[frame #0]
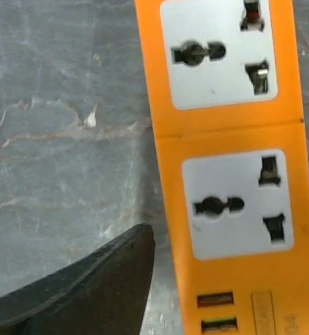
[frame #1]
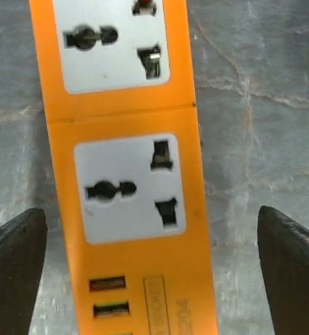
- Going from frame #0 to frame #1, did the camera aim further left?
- no
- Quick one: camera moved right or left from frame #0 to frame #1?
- right
